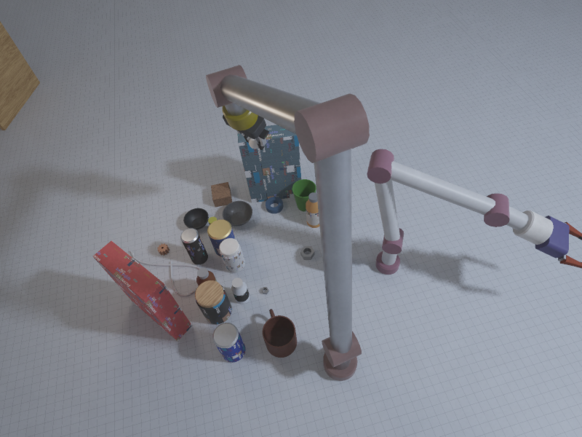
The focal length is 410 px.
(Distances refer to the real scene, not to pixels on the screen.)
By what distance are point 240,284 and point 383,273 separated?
0.427 m

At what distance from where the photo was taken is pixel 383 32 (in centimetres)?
201.7

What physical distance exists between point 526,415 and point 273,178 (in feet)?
3.077

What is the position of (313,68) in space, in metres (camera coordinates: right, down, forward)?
(0.101, -0.682, 1.879)

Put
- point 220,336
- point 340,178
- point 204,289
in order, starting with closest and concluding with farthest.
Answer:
point 340,178 → point 220,336 → point 204,289

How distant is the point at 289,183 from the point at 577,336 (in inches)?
36.23

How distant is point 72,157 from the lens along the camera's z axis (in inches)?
64.40

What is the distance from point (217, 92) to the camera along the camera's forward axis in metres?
0.821

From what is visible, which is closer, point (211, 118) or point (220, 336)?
point (220, 336)

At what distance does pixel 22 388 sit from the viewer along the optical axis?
1109 millimetres

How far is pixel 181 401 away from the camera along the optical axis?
41.80 inches

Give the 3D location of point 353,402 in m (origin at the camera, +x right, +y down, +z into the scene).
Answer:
(0.156, 0.461, 1.033)

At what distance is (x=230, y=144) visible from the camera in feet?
5.312

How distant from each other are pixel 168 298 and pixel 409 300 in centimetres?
66.7

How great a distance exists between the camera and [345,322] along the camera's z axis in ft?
2.781

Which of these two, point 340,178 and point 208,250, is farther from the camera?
point 208,250

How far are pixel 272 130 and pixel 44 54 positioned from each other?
1.594m

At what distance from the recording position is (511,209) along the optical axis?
0.939m

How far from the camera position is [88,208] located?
1.472 meters

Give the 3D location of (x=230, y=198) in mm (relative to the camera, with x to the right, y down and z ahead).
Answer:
(-206, -69, 1416)

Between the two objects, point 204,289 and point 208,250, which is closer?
point 204,289

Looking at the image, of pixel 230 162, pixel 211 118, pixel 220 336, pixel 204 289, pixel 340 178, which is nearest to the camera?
pixel 340 178

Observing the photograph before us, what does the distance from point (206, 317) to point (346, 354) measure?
16.32 inches
